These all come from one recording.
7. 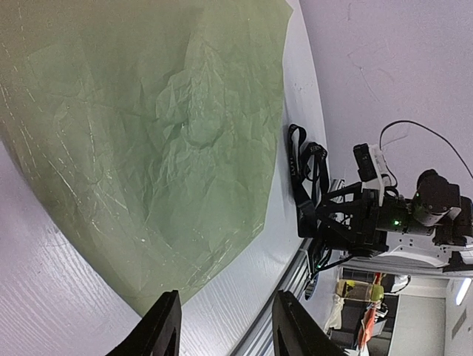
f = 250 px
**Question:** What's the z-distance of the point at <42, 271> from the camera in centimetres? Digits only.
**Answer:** 12.3

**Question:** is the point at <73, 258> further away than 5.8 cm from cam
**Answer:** Yes.

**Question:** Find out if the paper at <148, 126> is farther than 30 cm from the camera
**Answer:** No.

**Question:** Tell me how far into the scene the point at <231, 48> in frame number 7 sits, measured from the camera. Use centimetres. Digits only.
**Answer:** 15.4

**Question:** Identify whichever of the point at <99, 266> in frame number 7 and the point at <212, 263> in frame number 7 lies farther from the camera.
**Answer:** point at <212, 263> in frame number 7

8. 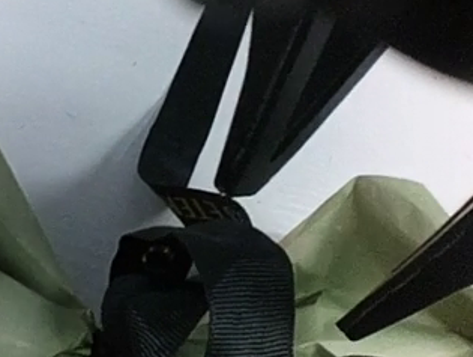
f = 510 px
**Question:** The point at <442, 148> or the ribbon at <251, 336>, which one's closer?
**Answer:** ribbon at <251, 336>

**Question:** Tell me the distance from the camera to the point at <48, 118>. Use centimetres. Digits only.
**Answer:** 21.5

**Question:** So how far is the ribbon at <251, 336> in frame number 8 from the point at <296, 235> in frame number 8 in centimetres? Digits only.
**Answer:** 7.3

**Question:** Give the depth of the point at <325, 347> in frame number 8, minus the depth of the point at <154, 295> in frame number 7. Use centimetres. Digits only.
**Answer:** -4.0

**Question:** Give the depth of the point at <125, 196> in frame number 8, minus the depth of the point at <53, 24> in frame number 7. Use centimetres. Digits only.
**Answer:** 11.9

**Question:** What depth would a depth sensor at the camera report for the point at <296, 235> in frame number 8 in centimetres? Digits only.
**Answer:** 16.5

